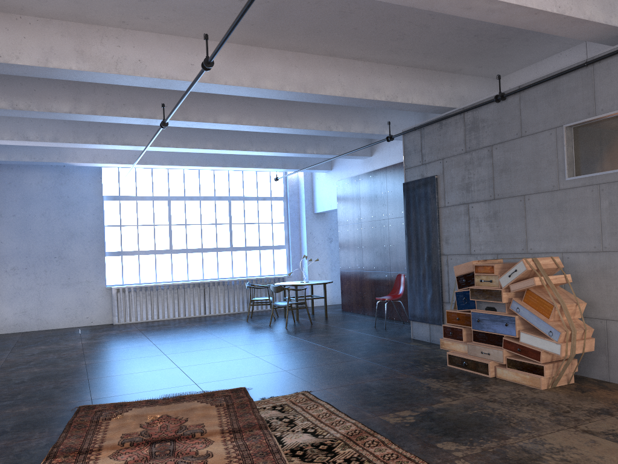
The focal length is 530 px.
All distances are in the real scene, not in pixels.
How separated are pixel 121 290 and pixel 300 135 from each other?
219 inches

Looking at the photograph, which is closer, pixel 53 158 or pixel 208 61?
pixel 208 61

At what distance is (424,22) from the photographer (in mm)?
5978

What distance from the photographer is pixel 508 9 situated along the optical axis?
15.1 feet

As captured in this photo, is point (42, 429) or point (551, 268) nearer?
point (42, 429)

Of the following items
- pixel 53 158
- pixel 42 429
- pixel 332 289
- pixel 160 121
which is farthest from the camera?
pixel 332 289

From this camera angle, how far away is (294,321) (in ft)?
36.9

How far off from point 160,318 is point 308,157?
5.24 metres

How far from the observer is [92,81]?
19.5 feet

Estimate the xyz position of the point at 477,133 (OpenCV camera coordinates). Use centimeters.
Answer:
(193, -146, 709)

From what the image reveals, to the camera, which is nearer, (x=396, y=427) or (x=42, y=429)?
(x=396, y=427)

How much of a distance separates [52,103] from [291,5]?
12.3ft

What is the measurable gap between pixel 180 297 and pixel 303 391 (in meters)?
8.18

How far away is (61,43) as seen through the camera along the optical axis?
5523mm

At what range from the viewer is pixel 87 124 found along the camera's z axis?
9.10 m

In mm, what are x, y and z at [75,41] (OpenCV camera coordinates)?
(-2675, -2110, 5581)

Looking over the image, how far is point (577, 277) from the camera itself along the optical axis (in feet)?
18.9

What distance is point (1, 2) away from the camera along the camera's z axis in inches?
201

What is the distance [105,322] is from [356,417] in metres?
9.48

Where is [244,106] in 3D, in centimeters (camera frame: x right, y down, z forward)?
(-136, -212, 827)

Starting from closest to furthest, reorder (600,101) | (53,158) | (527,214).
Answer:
(600,101) → (527,214) → (53,158)

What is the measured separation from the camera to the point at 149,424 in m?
4.65

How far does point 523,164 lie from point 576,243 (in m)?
1.18
